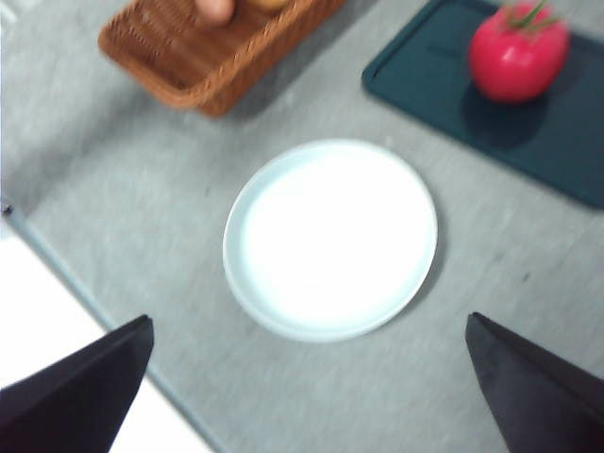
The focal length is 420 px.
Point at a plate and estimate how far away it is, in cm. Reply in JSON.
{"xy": [330, 238], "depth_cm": 37.8}
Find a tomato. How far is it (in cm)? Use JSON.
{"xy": [518, 55], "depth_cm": 34.3}
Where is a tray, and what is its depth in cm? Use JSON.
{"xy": [566, 132], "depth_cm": 36.8}
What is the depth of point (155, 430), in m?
0.346
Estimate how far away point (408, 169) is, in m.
0.375
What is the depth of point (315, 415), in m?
0.324
